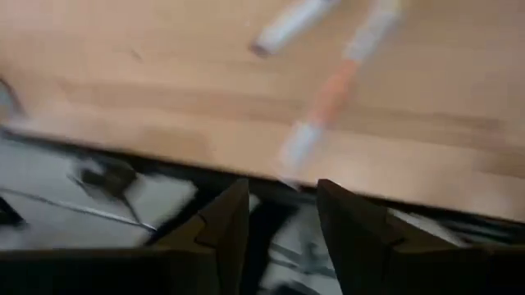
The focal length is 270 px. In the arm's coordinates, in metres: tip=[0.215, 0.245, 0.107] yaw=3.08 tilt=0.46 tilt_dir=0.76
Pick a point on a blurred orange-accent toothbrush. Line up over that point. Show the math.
Blurred orange-accent toothbrush: at (332, 94)
Going straight down, the gripper lands at: (327, 74)
Offset right in the image: about 0.006 m
Offset up in the image: about -0.016 m
Image right, in the arm's axes = (cos(yaw), sin(yaw)) = (cos(3.08), sin(3.08)) = (-0.998, 0.062)
Image up, in the arm's axes = (-sin(yaw), cos(yaw)) = (-0.062, -0.998)
Move = offset right * image right + offset up * image up = 0.006 * (-0.998, 0.062) + (-0.016) * (-0.062, -0.998) = (-0.005, 0.016) m
Target = tip + move = (0.215, 0.245) + (-0.005, 0.016) = (0.210, 0.261) m
Length of the move = sqrt((-0.005)^2 + 0.016^2) = 0.017 m
Lined up to begin with (within 0.02 m)? 0.017 < 0.02, so yes
